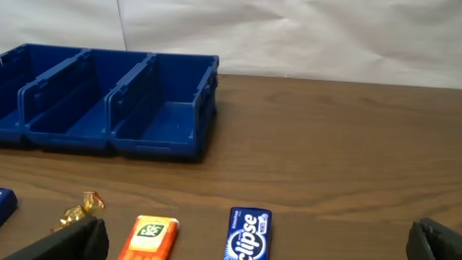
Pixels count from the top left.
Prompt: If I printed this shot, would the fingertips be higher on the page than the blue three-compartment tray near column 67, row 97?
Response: no

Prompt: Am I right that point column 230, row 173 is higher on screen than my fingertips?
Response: yes

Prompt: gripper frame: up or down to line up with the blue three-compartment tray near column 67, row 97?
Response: down

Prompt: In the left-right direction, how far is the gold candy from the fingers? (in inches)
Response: 6.9 inches left

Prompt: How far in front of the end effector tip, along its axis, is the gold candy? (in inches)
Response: ~5.8 inches

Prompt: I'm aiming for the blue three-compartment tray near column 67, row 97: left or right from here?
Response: left

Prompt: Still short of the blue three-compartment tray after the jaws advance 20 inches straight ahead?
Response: no

